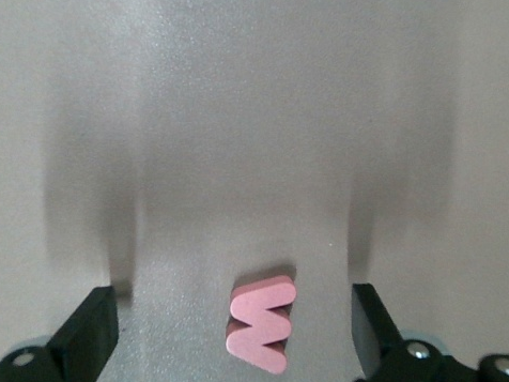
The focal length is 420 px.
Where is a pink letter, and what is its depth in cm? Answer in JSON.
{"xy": [262, 322], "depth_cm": 15.2}
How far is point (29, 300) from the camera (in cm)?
15.4
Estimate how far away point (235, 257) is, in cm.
15.9
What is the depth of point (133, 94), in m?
0.15
